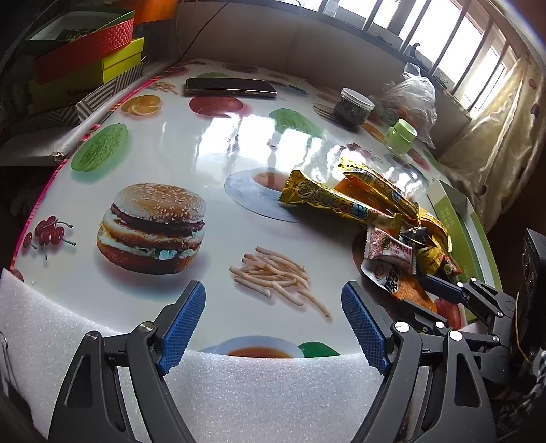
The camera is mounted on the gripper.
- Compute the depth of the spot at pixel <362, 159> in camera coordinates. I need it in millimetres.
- Around 289 millimetres
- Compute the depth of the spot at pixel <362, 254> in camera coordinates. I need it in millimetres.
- Around 190 millimetres
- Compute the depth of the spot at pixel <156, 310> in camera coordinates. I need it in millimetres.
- Around 120 millimetres
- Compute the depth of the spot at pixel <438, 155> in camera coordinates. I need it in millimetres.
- Around 628 millimetres
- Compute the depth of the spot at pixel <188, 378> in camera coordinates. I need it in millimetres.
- Around 99 millimetres
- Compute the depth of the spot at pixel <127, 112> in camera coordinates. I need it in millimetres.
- Around 217 millimetres
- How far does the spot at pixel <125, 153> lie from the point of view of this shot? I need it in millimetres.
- Around 179 millimetres
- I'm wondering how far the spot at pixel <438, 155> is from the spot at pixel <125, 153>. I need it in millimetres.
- Around 994 millimetres
